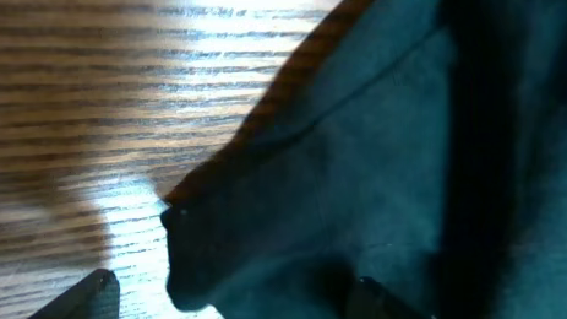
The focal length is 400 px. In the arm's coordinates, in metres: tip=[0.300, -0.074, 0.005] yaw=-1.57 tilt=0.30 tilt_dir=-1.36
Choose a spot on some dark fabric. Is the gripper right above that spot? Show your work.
Dark fabric: at (435, 179)
Spot straight below the gripper: (222, 266)
Error right in the picture ~ 0.060 m
Error up in the picture ~ 0.019 m
Picture right, in the arm's axes = (cos(yaw), sin(yaw)) = (cos(-1.57), sin(-1.57)) = (0.001, -1.000)
Picture up, in the arm's axes = (-sin(yaw), cos(yaw)) = (1.000, 0.001)
Move = error right * picture right + error up * picture up = 0.060 * (0.001, -1.000) + 0.019 * (1.000, 0.001) = (0.019, -0.060) m
New position = tip + move = (0.300, -0.074) + (0.019, -0.060) = (0.319, -0.134) m
Distance to move = sqrt(0.019**2 + (-0.060)**2) = 0.063 m
Lined up (within 0.02 m)? 0.063 >= 0.02, so no
